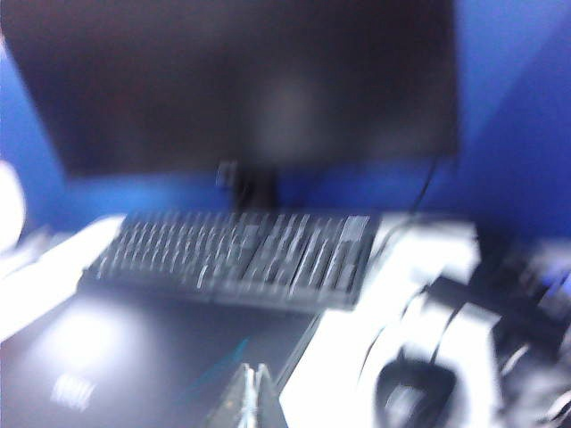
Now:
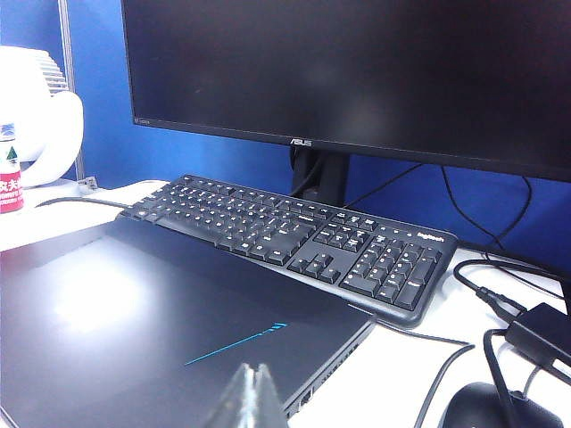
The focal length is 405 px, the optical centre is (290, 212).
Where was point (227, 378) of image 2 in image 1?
[211, 402]
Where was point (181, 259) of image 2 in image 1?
[151, 302]
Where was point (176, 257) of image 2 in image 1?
[145, 301]
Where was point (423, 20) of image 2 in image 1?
[300, 45]
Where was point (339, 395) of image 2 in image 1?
[302, 385]
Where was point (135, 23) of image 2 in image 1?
[42, 86]
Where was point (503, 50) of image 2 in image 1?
[371, 59]
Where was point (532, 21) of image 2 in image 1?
[388, 31]
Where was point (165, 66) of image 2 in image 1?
[83, 120]
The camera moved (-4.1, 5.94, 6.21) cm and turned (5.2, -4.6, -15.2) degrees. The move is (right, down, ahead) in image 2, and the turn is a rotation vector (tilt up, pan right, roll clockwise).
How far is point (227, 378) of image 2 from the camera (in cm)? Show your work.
In image 1: (211, 402)
Lens distortion: small
Without the rotation = (211, 402) rotated by (-5.2, 4.6, 15.2) degrees = (188, 420)
Shift in y = 420 - 378 = 42 px
Pixels from centre = 420 - 212 = 208 px
Depth = (focal length * move down - pixels from centre * move ahead) / shift = (405 * 5.94 - 208 * 6.21) / 42 = (2405.7 - 1291.68) / 42 = 1114.02 / 42 = 26.5 cm
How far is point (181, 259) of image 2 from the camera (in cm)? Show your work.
In image 1: (151, 302)
Lens distortion: small
Without the rotation = (151, 302) rotated by (-5.2, 4.6, 15.2) degrees = (160, 303)
Shift in y = 303 - 259 = 44 px
Pixels from centre = 303 - 212 = 91 px
Depth = (focal length * move down - pixels from centre * move ahead) / shift = (405 * 5.94 - 91 * 6.21) / 44 = (2405.7 - 565.11) / 44 = 1840.59 / 44 = 41.8 cm
